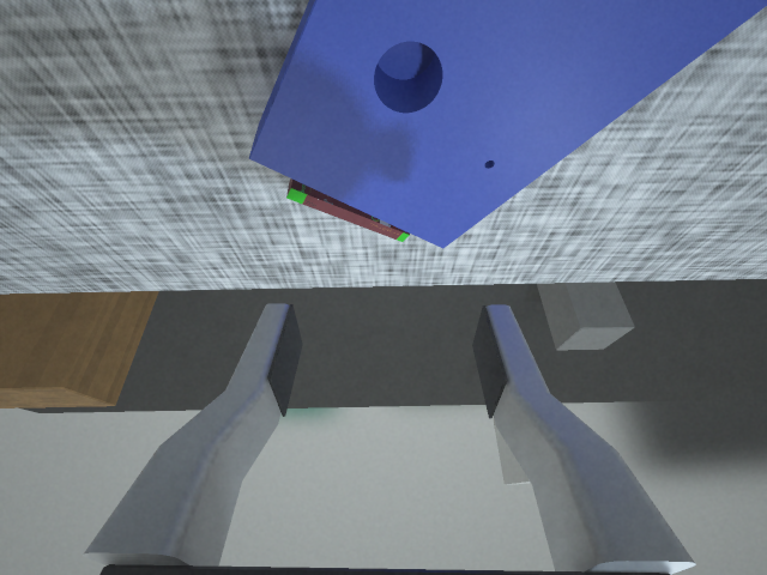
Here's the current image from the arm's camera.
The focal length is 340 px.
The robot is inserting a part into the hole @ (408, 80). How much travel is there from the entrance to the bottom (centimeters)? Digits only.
2.7
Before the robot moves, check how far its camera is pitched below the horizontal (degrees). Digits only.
32
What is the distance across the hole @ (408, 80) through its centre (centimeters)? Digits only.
2.8
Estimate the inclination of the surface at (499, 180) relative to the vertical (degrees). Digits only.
90
